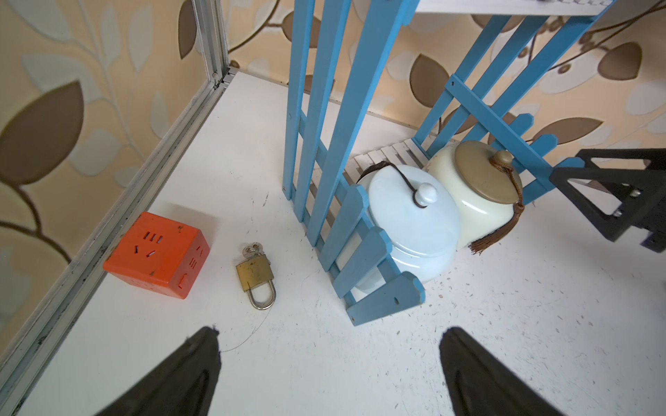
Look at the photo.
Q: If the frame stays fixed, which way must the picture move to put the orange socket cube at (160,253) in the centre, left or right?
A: Right.
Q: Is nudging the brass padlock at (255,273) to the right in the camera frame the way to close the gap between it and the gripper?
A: Yes.
